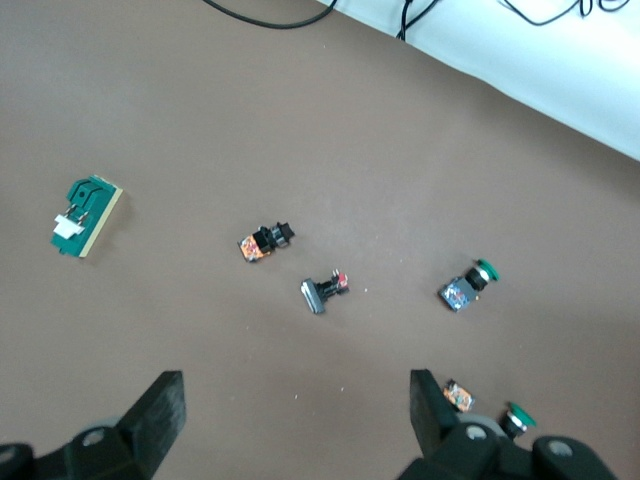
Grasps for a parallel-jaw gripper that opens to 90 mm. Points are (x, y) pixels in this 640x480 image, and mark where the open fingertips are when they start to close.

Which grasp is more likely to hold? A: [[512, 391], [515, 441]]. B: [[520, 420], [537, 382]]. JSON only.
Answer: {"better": "A", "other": "finger_hits_object"}

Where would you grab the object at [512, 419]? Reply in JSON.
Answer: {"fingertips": [[500, 432], [526, 403]]}

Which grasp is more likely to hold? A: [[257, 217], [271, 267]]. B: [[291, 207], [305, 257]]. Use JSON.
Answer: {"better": "A", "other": "slips"}

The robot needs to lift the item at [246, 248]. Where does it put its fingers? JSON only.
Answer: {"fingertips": [[260, 222], [277, 258]]}

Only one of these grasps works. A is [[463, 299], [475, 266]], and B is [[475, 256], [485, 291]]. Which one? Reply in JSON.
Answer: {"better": "B", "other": "too_narrow"}

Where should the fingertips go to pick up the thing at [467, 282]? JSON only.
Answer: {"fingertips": [[454, 268], [480, 302]]}

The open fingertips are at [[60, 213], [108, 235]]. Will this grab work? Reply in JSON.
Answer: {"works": true}

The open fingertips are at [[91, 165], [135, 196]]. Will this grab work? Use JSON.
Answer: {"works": false, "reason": "slips"}

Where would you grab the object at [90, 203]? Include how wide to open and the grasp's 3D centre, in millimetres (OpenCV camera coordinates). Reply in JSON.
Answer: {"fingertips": [[60, 210], [109, 226]], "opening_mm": 83, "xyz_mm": [-361, -35, 582]}

